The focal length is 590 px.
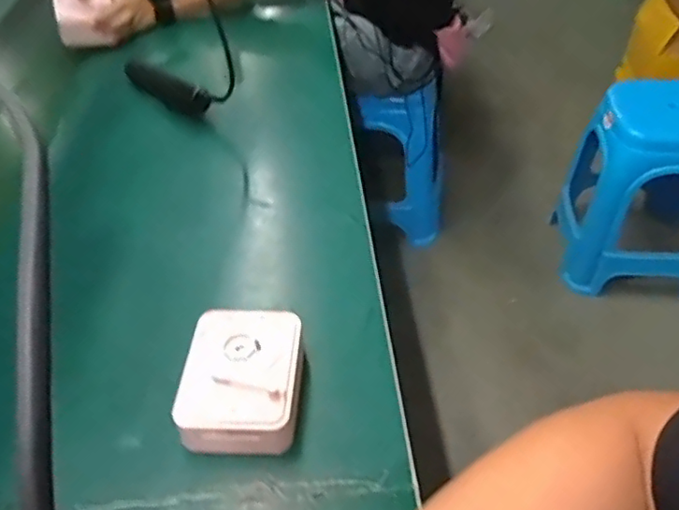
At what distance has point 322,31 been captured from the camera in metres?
1.108

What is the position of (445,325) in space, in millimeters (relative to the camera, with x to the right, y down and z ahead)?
(274, 183, 1502)

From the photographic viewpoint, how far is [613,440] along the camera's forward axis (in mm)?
316

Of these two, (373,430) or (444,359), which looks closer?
(373,430)

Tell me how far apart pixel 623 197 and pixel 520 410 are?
581 mm

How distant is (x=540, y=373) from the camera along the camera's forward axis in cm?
137.1

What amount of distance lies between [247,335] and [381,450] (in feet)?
0.525

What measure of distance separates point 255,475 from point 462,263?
47.06 inches

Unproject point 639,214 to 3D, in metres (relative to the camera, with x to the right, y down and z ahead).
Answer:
(0.912, -0.120, 1.780)

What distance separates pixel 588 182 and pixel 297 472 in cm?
140.7

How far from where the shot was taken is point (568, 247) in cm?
156.0

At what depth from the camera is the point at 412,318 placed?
151.4cm

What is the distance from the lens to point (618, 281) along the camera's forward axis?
1.559m

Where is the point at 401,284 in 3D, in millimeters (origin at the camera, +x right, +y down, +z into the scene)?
(167, 83, 1573)

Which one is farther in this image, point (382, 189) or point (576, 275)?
point (382, 189)

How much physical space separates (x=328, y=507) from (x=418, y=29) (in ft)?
3.821

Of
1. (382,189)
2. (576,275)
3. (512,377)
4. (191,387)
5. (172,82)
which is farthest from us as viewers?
(382,189)

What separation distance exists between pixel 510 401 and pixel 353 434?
0.933 meters

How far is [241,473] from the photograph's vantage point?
1.597 ft

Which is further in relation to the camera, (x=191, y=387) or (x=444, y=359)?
(x=444, y=359)

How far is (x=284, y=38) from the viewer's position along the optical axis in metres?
1.093

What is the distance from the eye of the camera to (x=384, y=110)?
1503 mm

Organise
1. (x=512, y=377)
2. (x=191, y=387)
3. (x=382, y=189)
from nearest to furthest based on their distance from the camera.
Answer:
(x=191, y=387) < (x=512, y=377) < (x=382, y=189)
